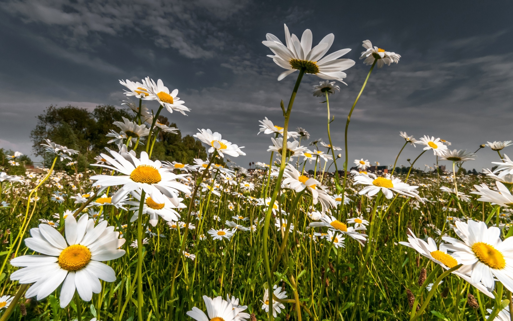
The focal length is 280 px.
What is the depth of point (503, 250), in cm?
13.1
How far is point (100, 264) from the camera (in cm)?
11.4
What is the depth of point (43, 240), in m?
0.114
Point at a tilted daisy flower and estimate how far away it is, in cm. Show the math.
Position in the image: (69, 259)
Opposite edges: (11, 279), (124, 240)
Size in pixels = √((124 - 11)² + (279 - 240)²) = 120 px
True size ≈ 4.8 cm
Depth = focal length · true size / size in pixels = 280 · 4.8 / 120 = 11.2 cm
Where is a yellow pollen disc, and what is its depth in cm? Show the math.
Position in the image: (74, 257)
Opposite edges: (58, 263), (90, 251)
Size in pixels = √((90 - 58)² + (263 - 251)²) = 34 px
True size ≈ 1.4 cm
Depth = focal length · true size / size in pixels = 280 · 1.4 / 34 = 11.5 cm
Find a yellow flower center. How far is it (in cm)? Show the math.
Position in the image: (489, 255)
Opposite edges: (473, 244), (505, 266)
Size in pixels = √((505 - 473)² + (266 - 244)²) = 39 px
True size ≈ 1.7 cm
Depth = focal length · true size / size in pixels = 280 · 1.7 / 39 = 12.2 cm
